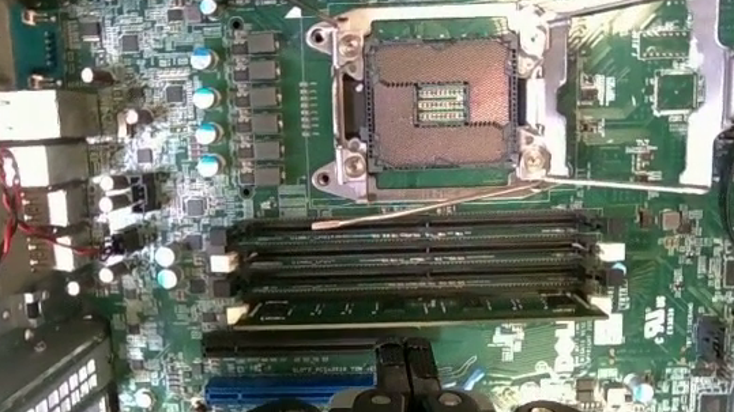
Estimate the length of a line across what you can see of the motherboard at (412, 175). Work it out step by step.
Physical span ≈ 22.8 cm
Edges: (20, 173), (713, 177)
Span in the image = √((713 - 20)² + (177 - 173)²) = 693 px
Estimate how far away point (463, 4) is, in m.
0.206
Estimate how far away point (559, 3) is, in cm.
20.3
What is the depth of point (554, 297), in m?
0.208
